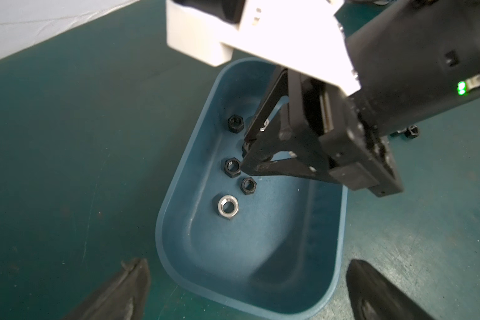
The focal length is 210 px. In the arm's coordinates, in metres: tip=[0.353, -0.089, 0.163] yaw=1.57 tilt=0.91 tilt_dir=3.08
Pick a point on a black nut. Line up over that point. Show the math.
Black nut: pixel (233, 163)
Going straight down, the gripper lands at: (237, 264)
Error right in the image ≈ -0.007 m
Error up in the image ≈ 0.108 m
Image right, in the arm's axes = (cos(yaw), sin(yaw)) = (cos(1.57), sin(1.57)) = (0.001, 1.000)
Image up, in the arm's axes = (-sin(yaw), cos(yaw)) = (-1.000, 0.001)
Move = error right × image right + error up × image up = -0.007 × (0.001, 1.000) + 0.108 × (-1.000, 0.001) = (-0.108, -0.007) m
Goal = tip + move = (0.353, -0.089) + (-0.108, -0.007) = (0.245, -0.096) m
Length of the move = √((-0.108)² + (-0.007)²) = 0.108 m
Already lined up (within 0.02 m)? 0.108 ≥ 0.02, so no
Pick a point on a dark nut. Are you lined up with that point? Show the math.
Dark nut: pixel (248, 184)
Going straight down, the gripper lands at: (237, 264)
Error right in the image ≈ 0.012 m
Error up in the image ≈ 0.083 m
Image right, in the arm's axes = (cos(yaw), sin(yaw)) = (cos(1.57), sin(1.57)) = (0.001, 1.000)
Image up, in the arm's axes = (-sin(yaw), cos(yaw)) = (-1.000, 0.001)
Move = error right × image right + error up × image up = 0.012 × (0.001, 1.000) + 0.083 × (-1.000, 0.001) = (-0.083, 0.012) m
Goal = tip + move = (0.353, -0.089) + (-0.083, 0.012) = (0.270, -0.077) m
Length of the move = √((-0.083)² + 0.012²) = 0.084 m
Lined up (within 0.02 m)? 0.084 ≥ 0.02, so no
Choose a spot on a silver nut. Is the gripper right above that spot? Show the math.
Silver nut: pixel (229, 199)
Going straight down, the gripper lands at: (237, 264)
Error right in the image ≈ -0.011 m
Error up in the image ≈ 0.064 m
Image right, in the arm's axes = (cos(yaw), sin(yaw)) = (cos(1.57), sin(1.57)) = (0.001, 1.000)
Image up, in the arm's axes = (-sin(yaw), cos(yaw)) = (-1.000, 0.001)
Move = error right × image right + error up × image up = -0.011 × (0.001, 1.000) + 0.064 × (-1.000, 0.001) = (-0.064, -0.011) m
Goal = tip + move = (0.353, -0.089) + (-0.064, -0.011) = (0.289, -0.100) m
Length of the move = √((-0.064)² + (-0.011)²) = 0.065 m
Lined up (within 0.02 m)? 0.065 ≥ 0.02, so no
